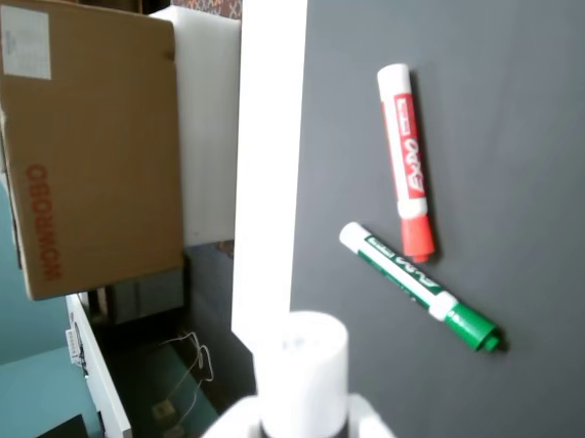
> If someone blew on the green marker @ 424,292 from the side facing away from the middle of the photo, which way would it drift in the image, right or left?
left
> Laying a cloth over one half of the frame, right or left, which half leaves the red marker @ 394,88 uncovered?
left
